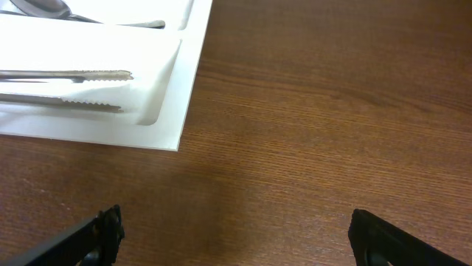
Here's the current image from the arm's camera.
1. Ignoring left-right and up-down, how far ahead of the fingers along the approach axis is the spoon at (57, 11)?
0.240 m
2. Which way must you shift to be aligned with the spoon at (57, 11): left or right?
Left
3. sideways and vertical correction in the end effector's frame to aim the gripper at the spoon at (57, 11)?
Left by 0.210 m, up by 0.084 m
